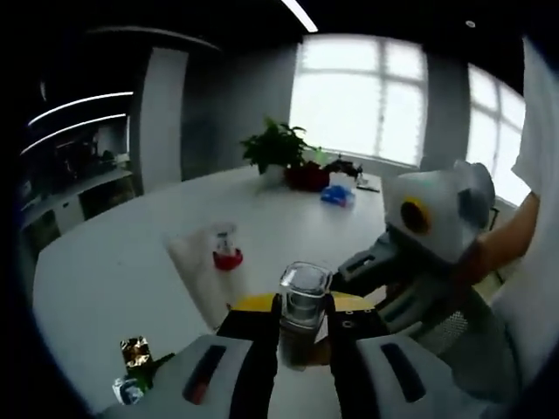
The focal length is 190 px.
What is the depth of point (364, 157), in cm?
199.5
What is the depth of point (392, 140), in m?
1.821
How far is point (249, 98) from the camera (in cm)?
220.9
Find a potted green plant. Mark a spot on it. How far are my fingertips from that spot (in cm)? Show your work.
Where the fingertips would meet: at (293, 286), depth ~ 12.4 cm
Potted green plant: at (276, 148), depth ~ 90.0 cm
Ahead = object depth - fingertip depth = 90.0 - 12.4 = 77.6 cm
Right of the fingertips ~ -10.4 cm
Down from the fingertips ~ -38.9 cm
Straight-line distance = sqrt(ahead**2 + right**2 + down**2) = sqrt(77.6**2 + (-10.4)**2 + (-38.9)**2) = 87.4 cm
